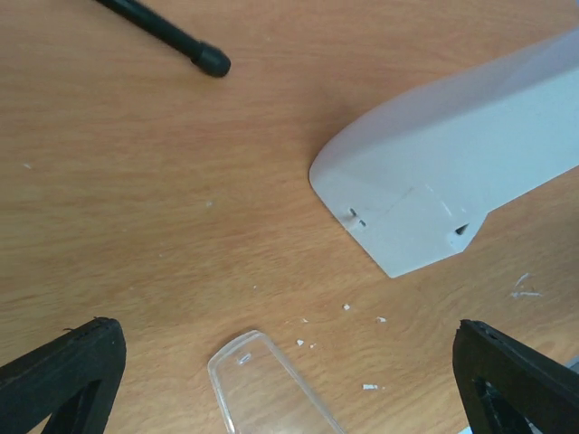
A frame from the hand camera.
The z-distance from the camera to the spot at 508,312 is 31.5 cm.
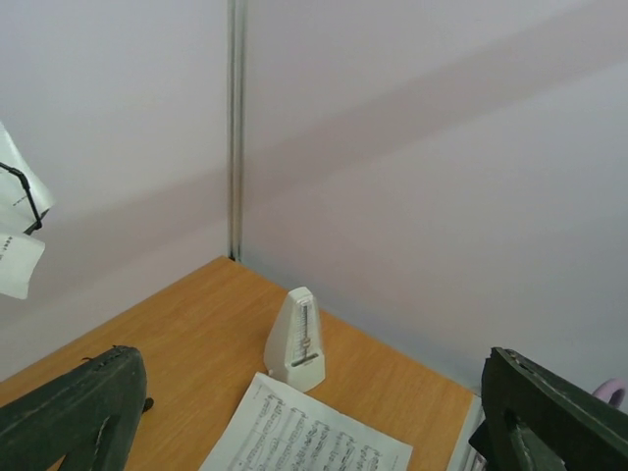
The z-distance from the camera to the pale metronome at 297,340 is 68.1 cm.
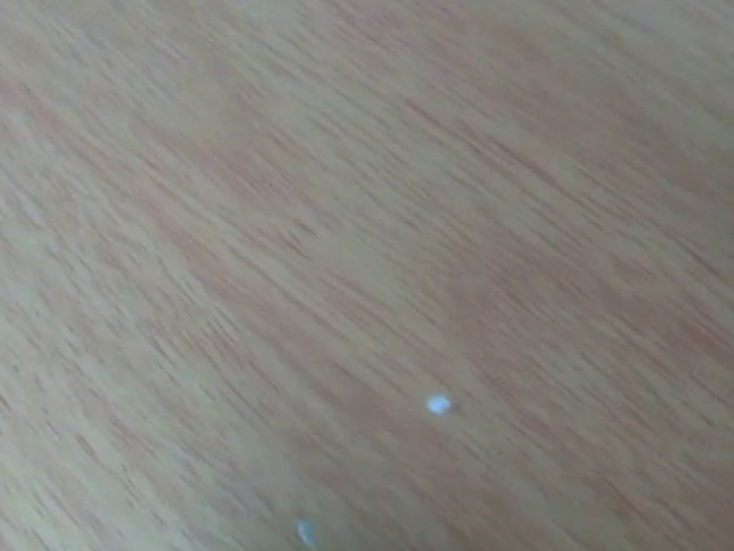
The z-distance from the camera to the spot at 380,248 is 14.1 cm.
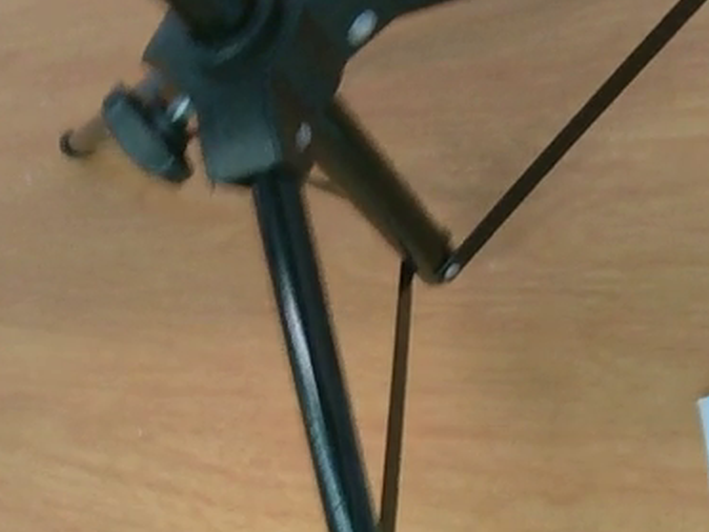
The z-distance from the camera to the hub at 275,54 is 17.5 cm.
